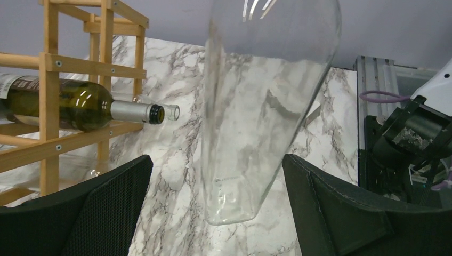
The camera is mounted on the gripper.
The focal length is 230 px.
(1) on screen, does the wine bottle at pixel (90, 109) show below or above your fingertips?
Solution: above
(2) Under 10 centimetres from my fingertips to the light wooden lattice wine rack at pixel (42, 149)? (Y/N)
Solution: N
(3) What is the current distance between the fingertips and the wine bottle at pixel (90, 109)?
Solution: 25.4 centimetres
